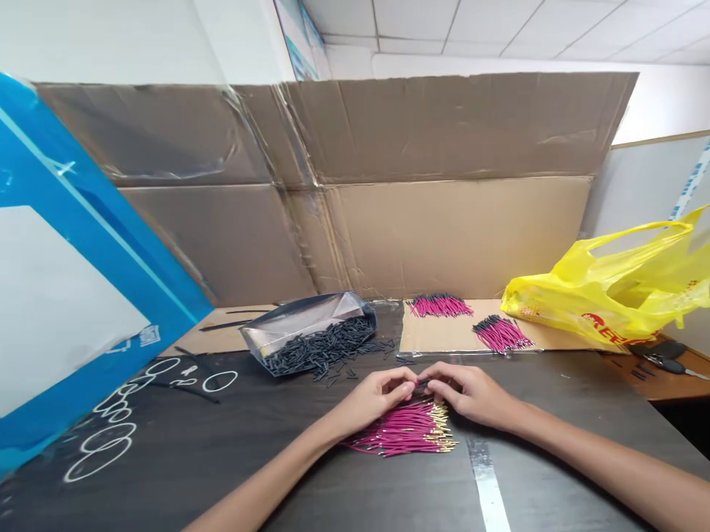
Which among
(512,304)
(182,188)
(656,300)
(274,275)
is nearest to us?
(656,300)

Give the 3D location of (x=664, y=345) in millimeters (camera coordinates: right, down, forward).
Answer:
(573, 207, 284)

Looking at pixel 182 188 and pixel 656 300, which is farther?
pixel 182 188

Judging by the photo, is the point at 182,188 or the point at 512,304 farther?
the point at 182,188

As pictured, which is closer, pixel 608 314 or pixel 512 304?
pixel 608 314

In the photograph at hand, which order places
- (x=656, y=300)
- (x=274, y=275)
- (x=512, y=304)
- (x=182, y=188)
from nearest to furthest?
(x=656, y=300)
(x=512, y=304)
(x=182, y=188)
(x=274, y=275)

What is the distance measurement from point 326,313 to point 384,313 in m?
0.143

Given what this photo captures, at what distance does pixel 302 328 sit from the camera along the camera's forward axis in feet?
1.799

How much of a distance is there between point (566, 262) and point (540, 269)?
0.520 feet

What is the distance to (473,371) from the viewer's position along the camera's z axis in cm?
29.0

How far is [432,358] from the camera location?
0.420 m

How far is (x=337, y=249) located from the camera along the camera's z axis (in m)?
0.630

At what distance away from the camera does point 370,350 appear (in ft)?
1.590

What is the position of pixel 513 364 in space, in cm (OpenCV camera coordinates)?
(27.1, 23.6, 35.1)

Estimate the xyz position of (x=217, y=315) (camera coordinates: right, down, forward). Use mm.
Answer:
(-329, 167, 750)

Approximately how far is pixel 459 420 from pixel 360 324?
0.967 ft

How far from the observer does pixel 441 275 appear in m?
0.572

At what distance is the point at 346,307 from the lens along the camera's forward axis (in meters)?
0.572

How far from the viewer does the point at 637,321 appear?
20.9 centimetres

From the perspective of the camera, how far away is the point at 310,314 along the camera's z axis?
55.7cm

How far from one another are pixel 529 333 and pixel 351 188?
1.864ft

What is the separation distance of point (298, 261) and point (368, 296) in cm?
21.1

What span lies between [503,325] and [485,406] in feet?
0.686
